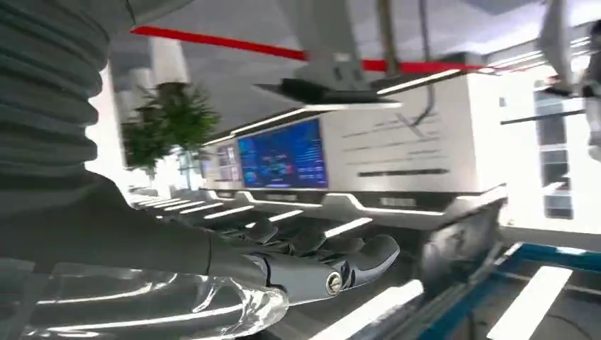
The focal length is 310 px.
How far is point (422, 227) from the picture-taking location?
5.39m
